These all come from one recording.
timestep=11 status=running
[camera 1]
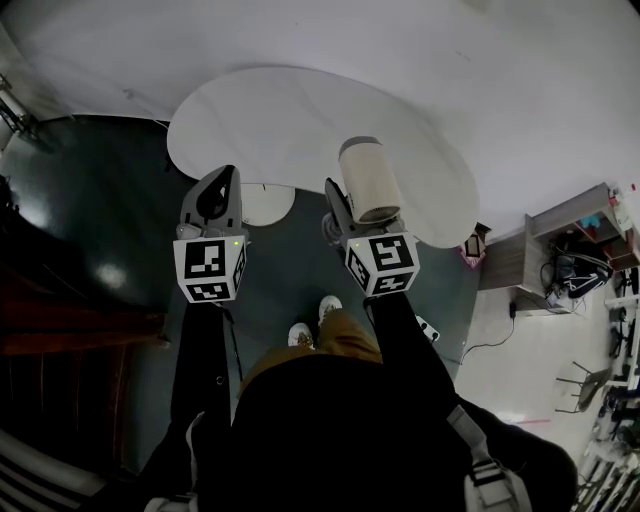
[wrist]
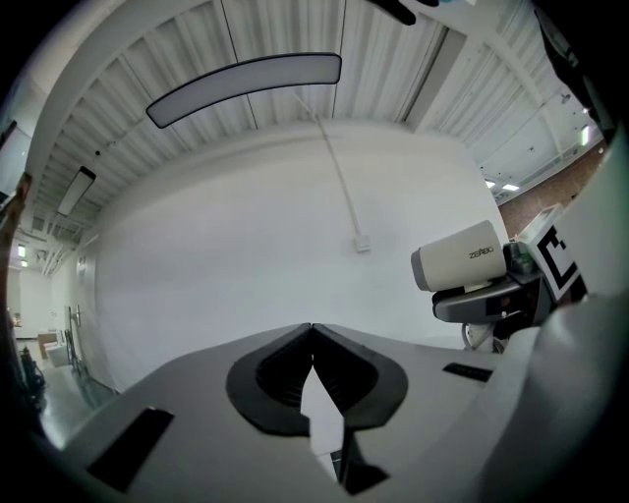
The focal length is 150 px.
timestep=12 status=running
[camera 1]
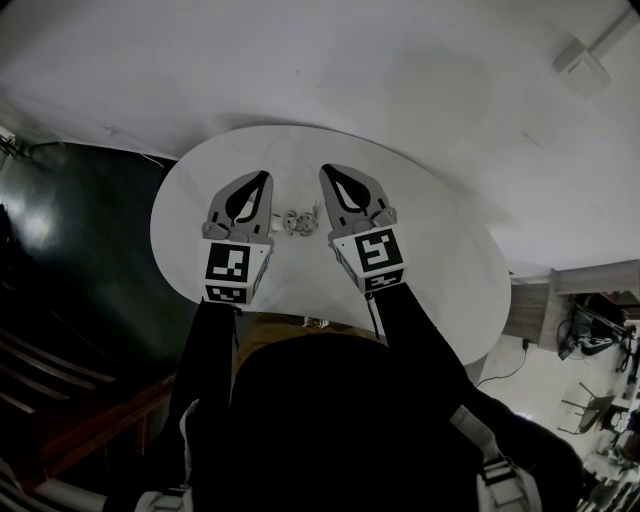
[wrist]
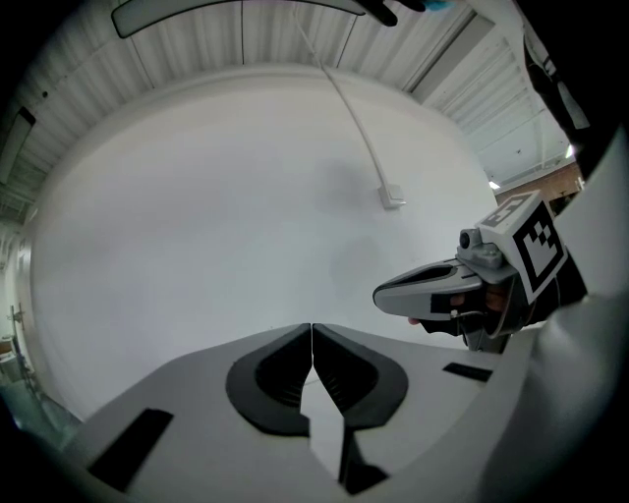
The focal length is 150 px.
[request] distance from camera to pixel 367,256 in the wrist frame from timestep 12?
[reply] 0.406 meters
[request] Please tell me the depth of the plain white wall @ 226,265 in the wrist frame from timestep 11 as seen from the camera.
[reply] 0.712 meters
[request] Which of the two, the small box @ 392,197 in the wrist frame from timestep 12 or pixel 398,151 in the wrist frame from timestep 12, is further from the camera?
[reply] Pixel 398,151 in the wrist frame from timestep 12
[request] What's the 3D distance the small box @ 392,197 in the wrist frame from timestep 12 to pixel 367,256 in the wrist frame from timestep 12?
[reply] 0.205 meters
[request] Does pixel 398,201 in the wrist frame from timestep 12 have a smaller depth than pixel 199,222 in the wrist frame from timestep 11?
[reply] Yes
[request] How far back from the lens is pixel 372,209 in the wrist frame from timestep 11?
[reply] 0.777 meters
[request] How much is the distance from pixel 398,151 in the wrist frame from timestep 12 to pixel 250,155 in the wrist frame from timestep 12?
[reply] 0.586 meters
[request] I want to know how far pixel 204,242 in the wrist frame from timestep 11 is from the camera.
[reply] 0.741 meters
